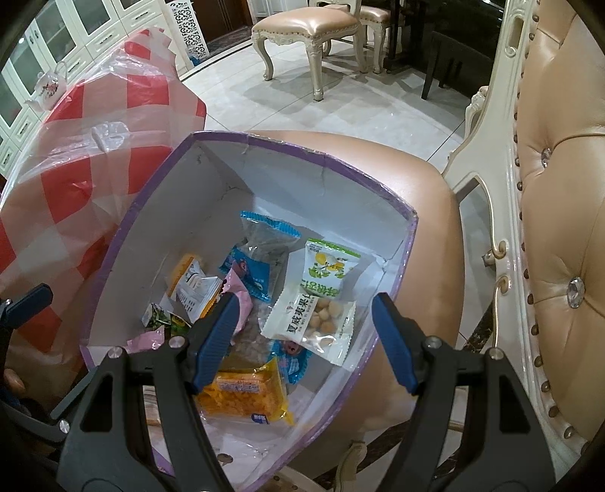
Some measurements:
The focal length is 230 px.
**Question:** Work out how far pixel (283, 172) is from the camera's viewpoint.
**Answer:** Around 0.216 metres

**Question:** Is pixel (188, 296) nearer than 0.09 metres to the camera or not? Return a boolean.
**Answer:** False

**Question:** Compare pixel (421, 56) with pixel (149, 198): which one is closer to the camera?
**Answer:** Pixel (149, 198)

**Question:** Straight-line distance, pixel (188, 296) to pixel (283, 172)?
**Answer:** Around 0.164 metres

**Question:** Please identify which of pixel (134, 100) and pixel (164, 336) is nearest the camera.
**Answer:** Pixel (134, 100)

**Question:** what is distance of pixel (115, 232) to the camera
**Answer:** Around 0.184 metres

